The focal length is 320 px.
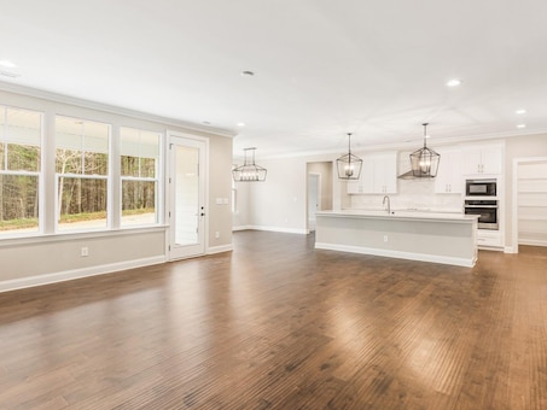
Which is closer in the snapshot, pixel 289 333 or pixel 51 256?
pixel 289 333

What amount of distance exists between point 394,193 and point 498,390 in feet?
23.0

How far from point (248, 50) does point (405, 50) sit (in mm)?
1560

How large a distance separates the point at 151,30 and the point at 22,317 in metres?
3.20

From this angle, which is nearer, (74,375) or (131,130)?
(74,375)

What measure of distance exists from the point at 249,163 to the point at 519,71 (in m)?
8.94

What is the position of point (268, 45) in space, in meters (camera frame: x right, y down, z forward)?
(-0.03, -1.54, 3.06)

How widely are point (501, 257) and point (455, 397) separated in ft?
18.5

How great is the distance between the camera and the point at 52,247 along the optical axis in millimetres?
4944

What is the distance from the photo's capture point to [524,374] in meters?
2.19

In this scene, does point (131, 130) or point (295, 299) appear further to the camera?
point (131, 130)

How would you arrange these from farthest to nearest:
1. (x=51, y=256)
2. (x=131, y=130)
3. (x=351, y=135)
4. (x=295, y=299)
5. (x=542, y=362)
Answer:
1. (x=351, y=135)
2. (x=131, y=130)
3. (x=51, y=256)
4. (x=295, y=299)
5. (x=542, y=362)

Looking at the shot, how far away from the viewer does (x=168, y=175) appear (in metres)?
6.29

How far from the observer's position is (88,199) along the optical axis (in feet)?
17.6

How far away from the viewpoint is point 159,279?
508 centimetres

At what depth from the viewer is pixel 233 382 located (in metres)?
2.25

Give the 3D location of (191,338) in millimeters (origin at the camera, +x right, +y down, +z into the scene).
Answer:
(-723, 1197, 2980)

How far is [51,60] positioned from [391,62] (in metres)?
3.68

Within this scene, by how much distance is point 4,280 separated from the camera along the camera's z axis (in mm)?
4548

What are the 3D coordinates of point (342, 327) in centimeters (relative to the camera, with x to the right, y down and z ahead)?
(68, 118, 309)

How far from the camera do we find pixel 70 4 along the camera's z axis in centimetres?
253

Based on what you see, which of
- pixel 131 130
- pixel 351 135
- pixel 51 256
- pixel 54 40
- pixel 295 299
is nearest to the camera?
pixel 54 40

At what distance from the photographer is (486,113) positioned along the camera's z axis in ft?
17.4
